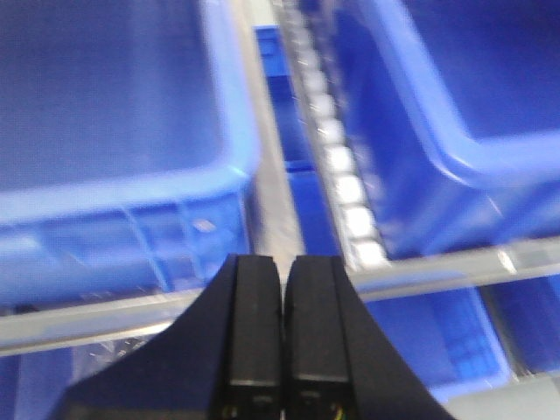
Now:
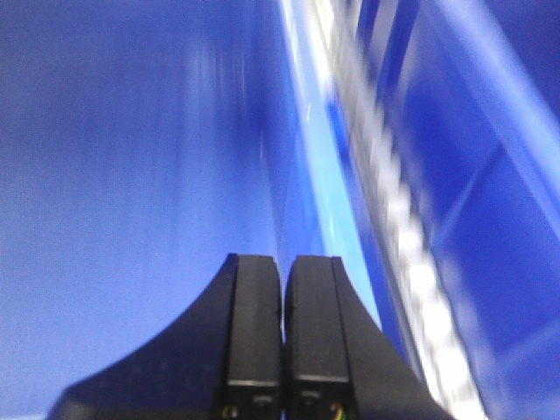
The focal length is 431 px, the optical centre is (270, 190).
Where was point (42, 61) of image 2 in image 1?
out of view
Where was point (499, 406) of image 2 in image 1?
[391, 235]
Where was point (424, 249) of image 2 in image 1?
[341, 129]
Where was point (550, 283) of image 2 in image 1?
[407, 119]
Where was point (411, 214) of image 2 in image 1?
[331, 101]
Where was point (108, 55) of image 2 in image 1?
out of view
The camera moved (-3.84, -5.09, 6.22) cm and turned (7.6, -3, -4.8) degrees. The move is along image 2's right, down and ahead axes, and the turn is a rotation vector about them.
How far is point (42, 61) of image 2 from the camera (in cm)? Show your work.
Match in image 1: out of view, so can't triangulate
Depth by eye ≈ 48.1 cm
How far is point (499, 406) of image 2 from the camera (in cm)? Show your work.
Match in image 1: (391, 235)
Lens distortion: small
Without the rotation = (391, 235) rotated by (-7.6, 3, 4.8) degrees = (412, 307)
Shift in y = 307 − 406 = -99 px
Pixels from centre = 307 − 190 = 117 px
Depth = (focal length × move down − pixels from centre × move ahead) ÷ shift = (431 × (-5.09) − 117 × 6.22) ÷ (-99) = (-2193.79 − 727.74) ÷ (-99) = -2921.53 ÷ (-99) = 29.5 cm
